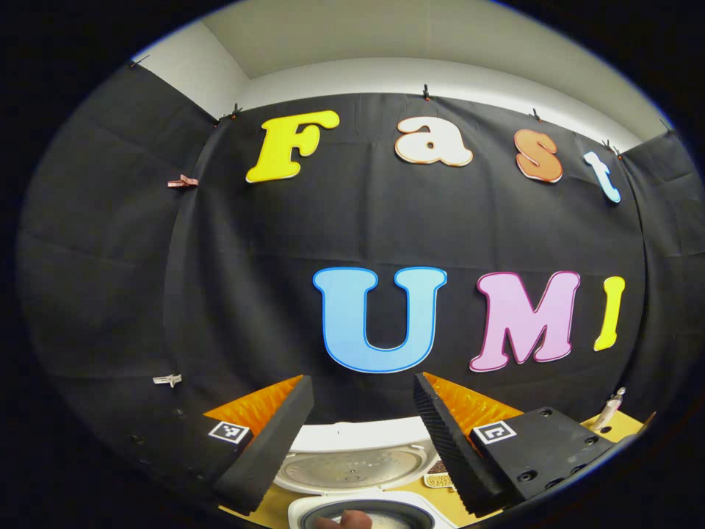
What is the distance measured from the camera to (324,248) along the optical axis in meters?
0.58

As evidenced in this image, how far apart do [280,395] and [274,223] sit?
573 millimetres

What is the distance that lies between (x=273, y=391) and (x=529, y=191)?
0.78m

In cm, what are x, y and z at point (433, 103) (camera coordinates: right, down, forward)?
(29.1, -68.1, 63.4)

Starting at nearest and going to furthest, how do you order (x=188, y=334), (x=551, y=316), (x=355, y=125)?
(x=551, y=316)
(x=188, y=334)
(x=355, y=125)

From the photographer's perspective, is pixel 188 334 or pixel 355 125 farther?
pixel 355 125

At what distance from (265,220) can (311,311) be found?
1.023ft

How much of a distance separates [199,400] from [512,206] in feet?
3.86

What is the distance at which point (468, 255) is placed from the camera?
0.53 meters

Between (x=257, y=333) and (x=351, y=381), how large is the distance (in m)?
0.28

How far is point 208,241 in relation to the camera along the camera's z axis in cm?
62.0

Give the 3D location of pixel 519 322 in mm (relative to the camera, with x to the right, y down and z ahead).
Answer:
(422, 166, 468)

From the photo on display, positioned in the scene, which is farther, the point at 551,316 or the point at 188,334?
the point at 188,334

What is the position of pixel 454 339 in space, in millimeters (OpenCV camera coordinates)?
(244, 202, 496)

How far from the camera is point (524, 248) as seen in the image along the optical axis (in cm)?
50.2

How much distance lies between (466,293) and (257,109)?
109.3cm

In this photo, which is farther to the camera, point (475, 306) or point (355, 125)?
point (355, 125)

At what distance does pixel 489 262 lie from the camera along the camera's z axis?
1.700 ft

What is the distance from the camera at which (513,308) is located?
0.48 metres

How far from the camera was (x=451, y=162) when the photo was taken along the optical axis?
22.84 inches

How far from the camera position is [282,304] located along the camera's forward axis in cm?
57.7

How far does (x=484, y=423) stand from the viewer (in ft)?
0.22

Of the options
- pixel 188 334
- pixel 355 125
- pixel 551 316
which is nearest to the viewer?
pixel 551 316
